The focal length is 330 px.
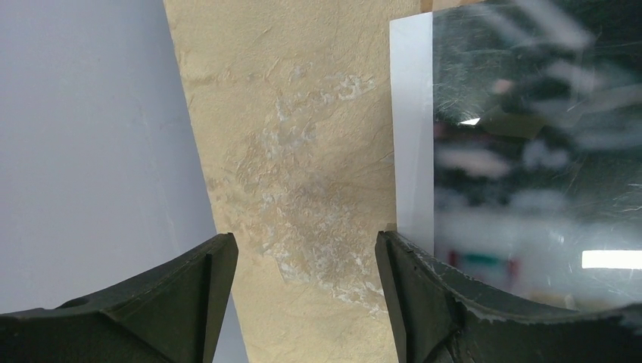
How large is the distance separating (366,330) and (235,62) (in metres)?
0.16

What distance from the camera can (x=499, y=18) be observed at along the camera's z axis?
0.11 m

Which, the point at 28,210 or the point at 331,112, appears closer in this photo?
the point at 331,112

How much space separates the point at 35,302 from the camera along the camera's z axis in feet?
0.57

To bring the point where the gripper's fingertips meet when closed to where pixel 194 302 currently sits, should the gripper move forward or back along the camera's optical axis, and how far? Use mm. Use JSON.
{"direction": "back", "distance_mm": 47}

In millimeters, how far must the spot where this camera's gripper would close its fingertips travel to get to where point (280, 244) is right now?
47

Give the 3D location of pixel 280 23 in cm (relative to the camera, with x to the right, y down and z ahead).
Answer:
(-2.2, -7.6, 15.3)

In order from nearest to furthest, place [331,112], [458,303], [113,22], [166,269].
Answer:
[458,303]
[166,269]
[331,112]
[113,22]

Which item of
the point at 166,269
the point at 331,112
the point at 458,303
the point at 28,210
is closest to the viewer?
the point at 458,303

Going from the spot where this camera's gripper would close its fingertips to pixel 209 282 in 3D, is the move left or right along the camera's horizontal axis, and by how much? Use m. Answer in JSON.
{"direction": "left", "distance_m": 0.033}

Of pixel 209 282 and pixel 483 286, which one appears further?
pixel 209 282

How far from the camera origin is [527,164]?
4.46 inches

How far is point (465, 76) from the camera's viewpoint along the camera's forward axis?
11.6cm

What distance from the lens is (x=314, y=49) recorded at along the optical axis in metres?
0.15

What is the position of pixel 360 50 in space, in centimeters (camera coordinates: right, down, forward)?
(1.5, -5.7, 13.7)

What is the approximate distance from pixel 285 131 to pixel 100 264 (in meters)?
0.14

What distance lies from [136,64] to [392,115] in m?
0.18

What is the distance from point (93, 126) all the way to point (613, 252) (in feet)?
0.86

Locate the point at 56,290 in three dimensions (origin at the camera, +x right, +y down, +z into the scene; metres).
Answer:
(-0.151, 0.059, 0.180)

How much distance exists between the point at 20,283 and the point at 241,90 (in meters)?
0.15

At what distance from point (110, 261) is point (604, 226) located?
0.25 metres

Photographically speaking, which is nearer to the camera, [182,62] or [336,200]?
[336,200]

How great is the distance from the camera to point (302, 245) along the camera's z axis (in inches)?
7.13

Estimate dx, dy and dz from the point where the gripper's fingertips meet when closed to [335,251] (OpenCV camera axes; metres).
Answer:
(0.013, 0.010, 0.022)

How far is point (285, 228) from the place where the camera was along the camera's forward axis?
18.5 centimetres

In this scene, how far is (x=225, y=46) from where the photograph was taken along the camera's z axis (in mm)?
175

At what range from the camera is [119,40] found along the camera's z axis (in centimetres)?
20.8
